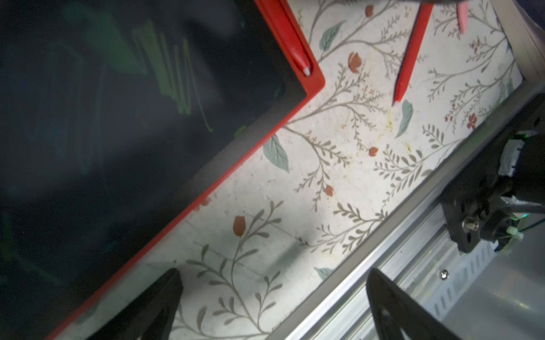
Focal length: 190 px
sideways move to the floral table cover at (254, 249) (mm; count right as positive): -10
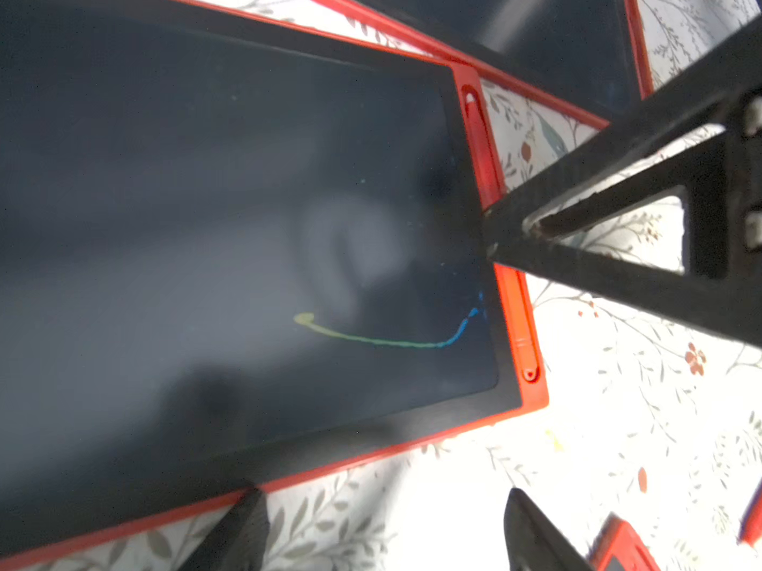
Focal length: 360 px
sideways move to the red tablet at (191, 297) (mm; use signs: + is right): -54
